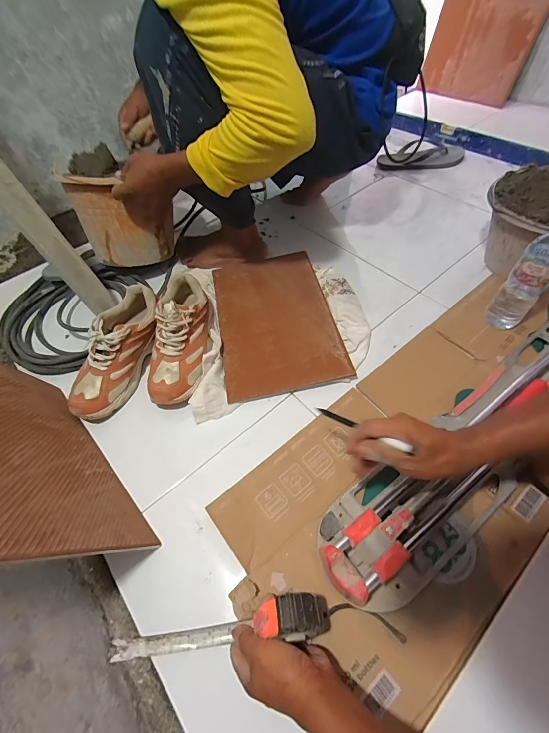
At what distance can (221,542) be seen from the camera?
49.9 centimetres

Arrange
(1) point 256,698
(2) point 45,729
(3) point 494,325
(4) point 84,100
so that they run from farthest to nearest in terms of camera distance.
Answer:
(4) point 84,100, (3) point 494,325, (1) point 256,698, (2) point 45,729

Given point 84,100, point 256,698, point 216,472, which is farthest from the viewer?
point 84,100

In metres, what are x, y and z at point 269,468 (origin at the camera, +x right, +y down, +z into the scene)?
(-0.008, 0.169, 0.547)

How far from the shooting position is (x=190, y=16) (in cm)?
44.4

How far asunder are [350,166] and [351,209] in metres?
0.28

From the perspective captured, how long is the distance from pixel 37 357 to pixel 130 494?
1.245ft

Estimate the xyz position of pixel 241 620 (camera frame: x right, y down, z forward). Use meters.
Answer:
(-0.042, 0.319, 0.415)

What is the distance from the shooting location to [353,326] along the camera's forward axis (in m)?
0.71

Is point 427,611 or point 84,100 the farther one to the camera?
point 84,100

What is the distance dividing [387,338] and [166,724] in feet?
2.31

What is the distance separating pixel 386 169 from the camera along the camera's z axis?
114.4cm

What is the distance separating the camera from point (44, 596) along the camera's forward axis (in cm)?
40.0

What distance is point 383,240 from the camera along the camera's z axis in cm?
91.6

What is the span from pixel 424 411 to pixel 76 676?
1.969 ft

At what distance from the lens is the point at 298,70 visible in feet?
1.54

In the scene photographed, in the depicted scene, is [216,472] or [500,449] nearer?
[500,449]

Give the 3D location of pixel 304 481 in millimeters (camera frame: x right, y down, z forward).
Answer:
(49, 188, 536)

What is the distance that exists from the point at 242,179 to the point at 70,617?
691mm

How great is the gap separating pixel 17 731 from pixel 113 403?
1.438 feet

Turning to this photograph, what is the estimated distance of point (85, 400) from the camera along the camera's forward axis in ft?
1.97

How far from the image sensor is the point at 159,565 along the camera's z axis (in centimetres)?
48.1

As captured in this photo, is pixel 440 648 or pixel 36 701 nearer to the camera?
pixel 36 701
